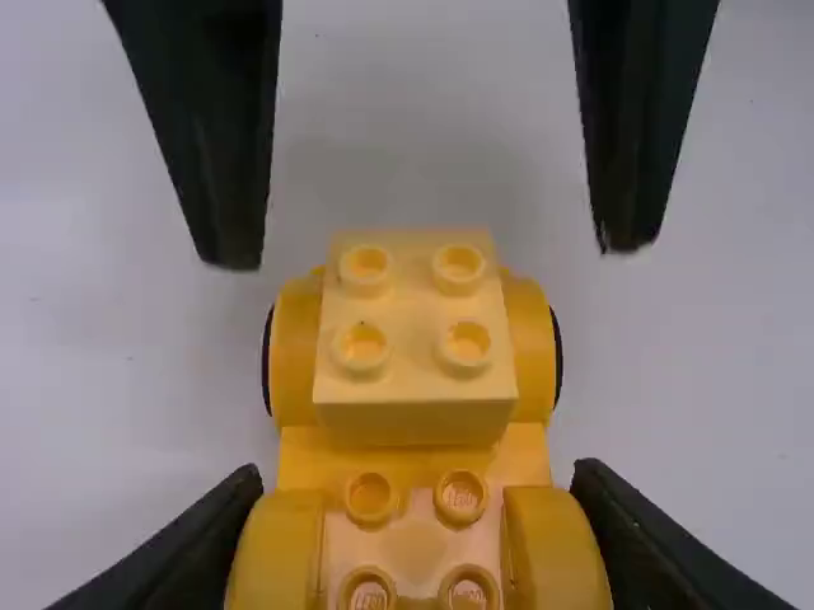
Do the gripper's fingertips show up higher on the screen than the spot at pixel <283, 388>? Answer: no
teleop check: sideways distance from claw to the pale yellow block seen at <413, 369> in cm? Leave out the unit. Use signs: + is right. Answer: -0.1
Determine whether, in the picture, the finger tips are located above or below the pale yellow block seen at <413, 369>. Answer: below
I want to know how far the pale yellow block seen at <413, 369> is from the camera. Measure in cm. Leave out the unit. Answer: 8.1
